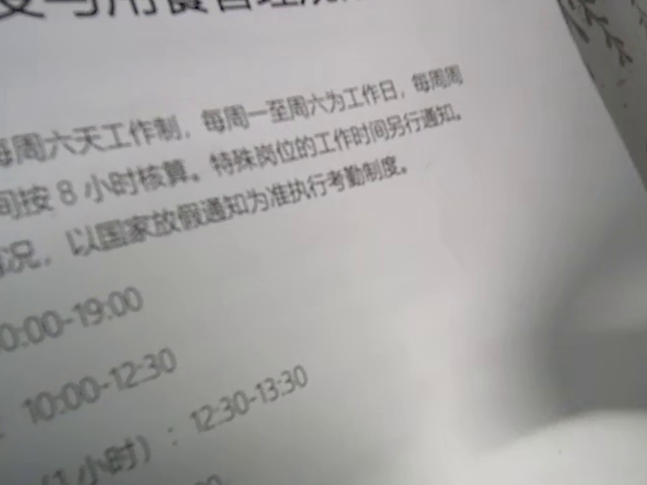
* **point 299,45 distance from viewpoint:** 5.1 inches
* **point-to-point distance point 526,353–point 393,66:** 2.6 inches
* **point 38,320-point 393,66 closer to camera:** Point 38,320
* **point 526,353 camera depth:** 5.6 inches
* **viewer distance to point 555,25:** 7.1 inches
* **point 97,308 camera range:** 3.9 inches
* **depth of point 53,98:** 4.1 inches
